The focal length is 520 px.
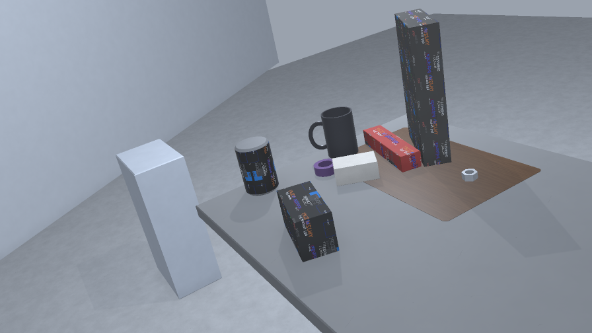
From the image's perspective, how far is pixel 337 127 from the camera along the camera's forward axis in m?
1.18

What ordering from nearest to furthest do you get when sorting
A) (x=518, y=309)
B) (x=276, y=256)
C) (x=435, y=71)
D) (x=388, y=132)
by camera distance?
(x=518, y=309) < (x=276, y=256) < (x=435, y=71) < (x=388, y=132)

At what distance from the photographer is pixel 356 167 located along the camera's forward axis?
1.07 m

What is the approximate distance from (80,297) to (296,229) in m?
2.03

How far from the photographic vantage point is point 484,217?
87.9cm

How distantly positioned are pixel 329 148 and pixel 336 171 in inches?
5.93

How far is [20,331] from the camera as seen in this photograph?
7.742 ft

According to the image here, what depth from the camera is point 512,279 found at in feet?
2.39

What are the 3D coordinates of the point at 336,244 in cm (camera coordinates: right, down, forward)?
(6.7, 12.9, 86.9)

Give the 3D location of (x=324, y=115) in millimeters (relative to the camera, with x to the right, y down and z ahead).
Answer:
(65, -119, 1218)

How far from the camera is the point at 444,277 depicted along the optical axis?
760mm

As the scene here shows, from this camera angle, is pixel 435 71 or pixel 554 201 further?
pixel 435 71

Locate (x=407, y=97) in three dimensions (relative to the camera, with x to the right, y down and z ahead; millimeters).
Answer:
(246, -153, 1162)

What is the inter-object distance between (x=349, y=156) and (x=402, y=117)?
317 millimetres

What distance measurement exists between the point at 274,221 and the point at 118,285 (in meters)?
1.80

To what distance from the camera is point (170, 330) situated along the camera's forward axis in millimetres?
2157

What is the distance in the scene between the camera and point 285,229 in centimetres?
97.3

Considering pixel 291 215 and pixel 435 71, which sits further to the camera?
pixel 435 71

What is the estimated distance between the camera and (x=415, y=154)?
1.08 meters

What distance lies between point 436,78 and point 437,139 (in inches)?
4.99

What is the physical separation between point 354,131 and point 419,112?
0.20 meters

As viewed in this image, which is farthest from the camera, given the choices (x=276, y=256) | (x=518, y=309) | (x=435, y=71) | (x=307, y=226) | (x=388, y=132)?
(x=388, y=132)
